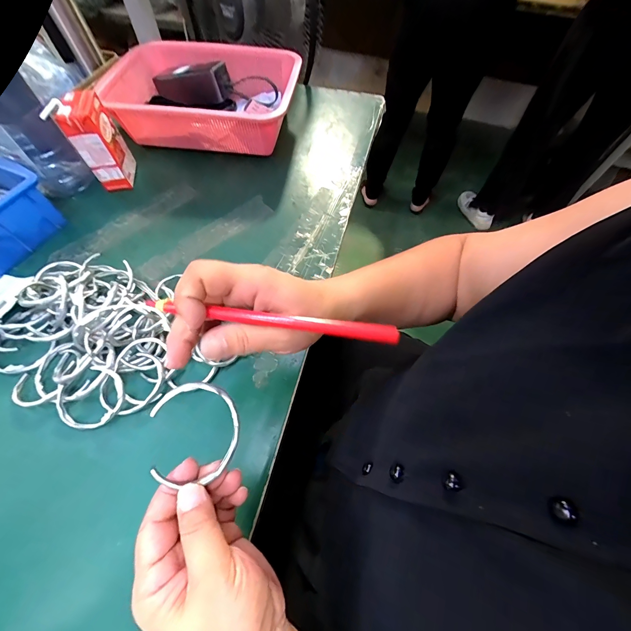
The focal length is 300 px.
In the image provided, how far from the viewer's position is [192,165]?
1.604 feet

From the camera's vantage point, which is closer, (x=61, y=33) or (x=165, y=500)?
(x=165, y=500)

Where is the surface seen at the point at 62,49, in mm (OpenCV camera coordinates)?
(-413, -434, 487)

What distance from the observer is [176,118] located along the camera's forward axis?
1.474 feet

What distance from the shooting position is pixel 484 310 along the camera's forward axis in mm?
225

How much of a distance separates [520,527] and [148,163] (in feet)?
2.041

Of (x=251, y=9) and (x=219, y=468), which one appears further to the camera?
(x=251, y=9)

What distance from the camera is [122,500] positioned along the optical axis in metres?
0.268

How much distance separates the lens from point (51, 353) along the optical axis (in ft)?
1.069

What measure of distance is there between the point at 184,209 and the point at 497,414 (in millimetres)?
457

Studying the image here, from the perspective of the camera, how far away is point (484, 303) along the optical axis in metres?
0.228

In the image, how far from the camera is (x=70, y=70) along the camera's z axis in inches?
20.49

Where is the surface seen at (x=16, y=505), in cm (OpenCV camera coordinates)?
(-27.2, 17.3, 27.1)

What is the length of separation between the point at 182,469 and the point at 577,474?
221mm

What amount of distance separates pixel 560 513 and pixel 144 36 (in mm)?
820

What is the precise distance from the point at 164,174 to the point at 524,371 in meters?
0.542

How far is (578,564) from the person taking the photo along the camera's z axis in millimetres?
128

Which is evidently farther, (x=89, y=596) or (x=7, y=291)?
(x=7, y=291)

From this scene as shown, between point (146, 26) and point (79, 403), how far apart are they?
62.5cm

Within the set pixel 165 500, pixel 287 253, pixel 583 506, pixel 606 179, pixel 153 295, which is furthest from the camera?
pixel 606 179

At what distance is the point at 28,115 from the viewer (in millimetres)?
393

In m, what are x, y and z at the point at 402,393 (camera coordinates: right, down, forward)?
(0.074, 0.067, 0.256)

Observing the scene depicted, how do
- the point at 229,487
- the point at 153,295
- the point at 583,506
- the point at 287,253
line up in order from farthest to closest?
1. the point at 287,253
2. the point at 153,295
3. the point at 229,487
4. the point at 583,506
